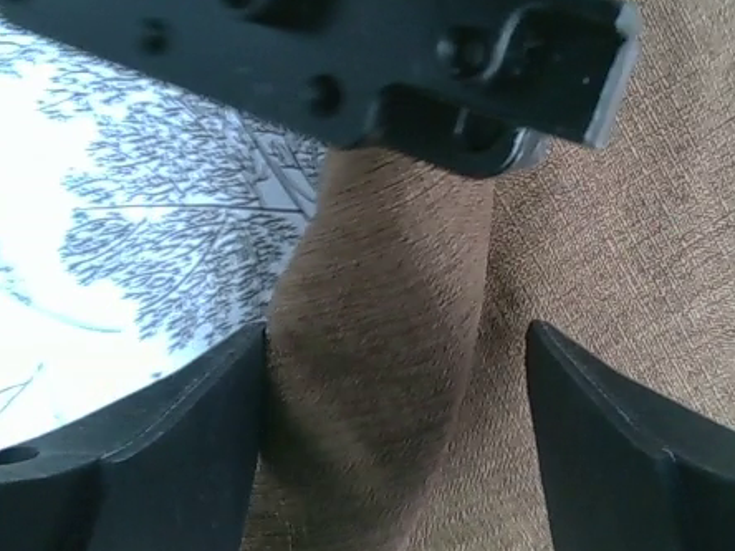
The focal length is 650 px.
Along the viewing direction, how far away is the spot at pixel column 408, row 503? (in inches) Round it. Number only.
6

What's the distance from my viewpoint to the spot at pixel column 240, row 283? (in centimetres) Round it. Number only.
16

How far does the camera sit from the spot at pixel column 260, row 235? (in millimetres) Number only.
162

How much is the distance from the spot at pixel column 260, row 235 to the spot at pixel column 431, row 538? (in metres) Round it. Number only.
0.09

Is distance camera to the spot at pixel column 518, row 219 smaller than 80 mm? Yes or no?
No

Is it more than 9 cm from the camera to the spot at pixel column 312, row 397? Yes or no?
Yes

